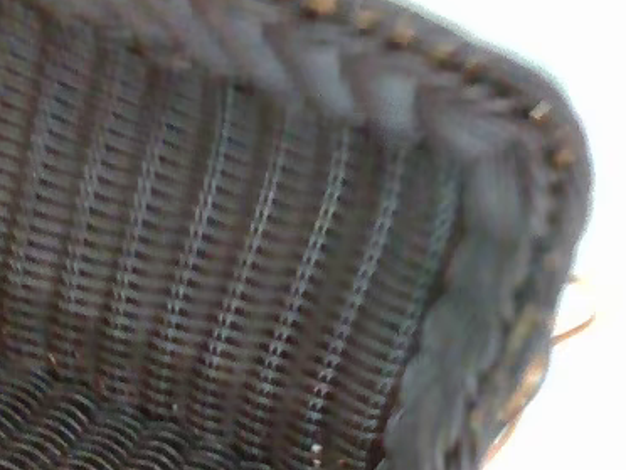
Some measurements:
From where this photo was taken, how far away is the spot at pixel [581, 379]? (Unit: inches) 16.8 in or so.
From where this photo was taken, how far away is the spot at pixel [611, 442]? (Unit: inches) 16.8 in or so.
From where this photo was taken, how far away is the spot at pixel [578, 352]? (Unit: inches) 16.7 in or so.
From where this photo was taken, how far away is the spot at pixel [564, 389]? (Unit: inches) 16.8 in or so.
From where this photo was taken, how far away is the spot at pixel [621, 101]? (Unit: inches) 16.0 in or so.
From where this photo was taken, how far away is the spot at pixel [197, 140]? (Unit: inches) 15.9 in or so.
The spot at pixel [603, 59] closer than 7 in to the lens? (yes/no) no
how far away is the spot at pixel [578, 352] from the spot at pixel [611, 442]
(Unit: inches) That's roughly 1.6 in.
